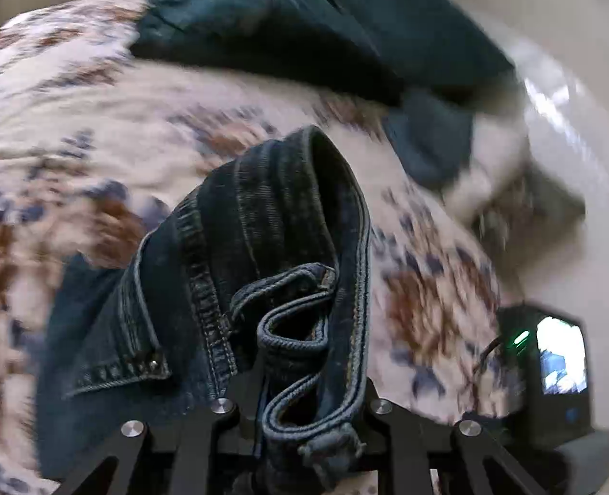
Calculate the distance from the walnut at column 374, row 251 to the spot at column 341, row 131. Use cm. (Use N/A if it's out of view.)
N/A
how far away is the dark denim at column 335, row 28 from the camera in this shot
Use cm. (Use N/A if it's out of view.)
50.1
